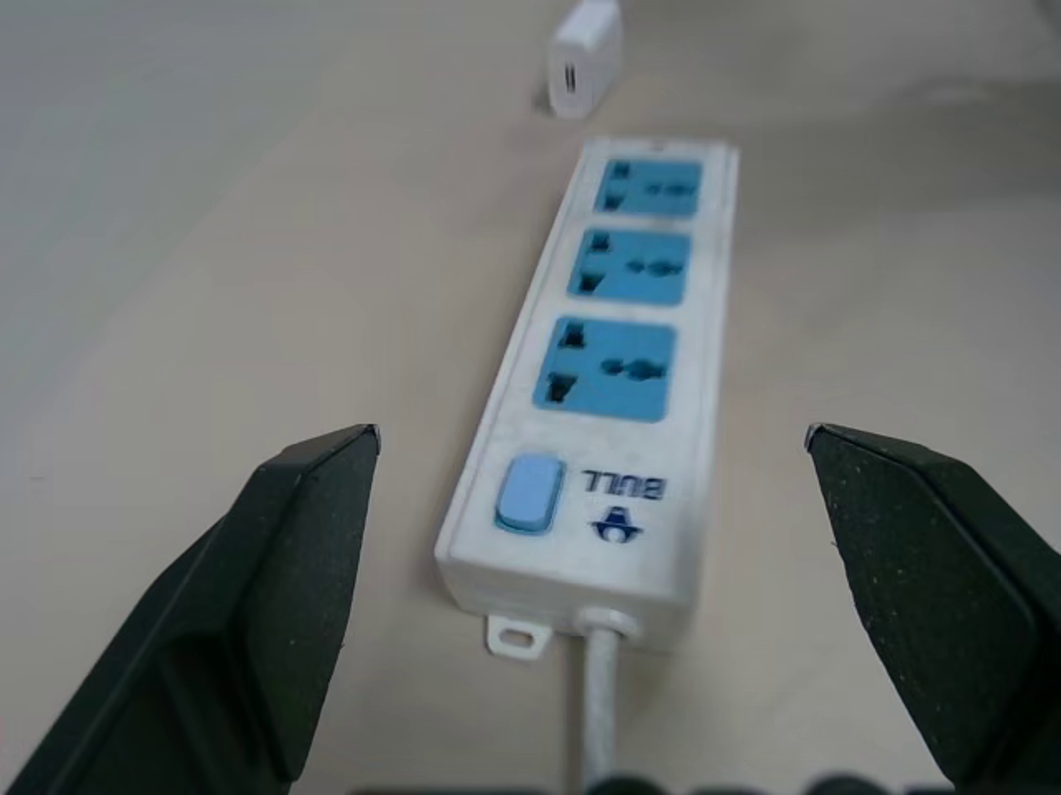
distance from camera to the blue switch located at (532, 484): 5.8 in
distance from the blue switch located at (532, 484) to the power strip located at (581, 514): 0.5 in
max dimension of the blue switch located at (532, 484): 0.7 in
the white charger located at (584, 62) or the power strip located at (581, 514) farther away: the white charger
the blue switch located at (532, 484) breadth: 0.5 in
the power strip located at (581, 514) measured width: 2.3 in
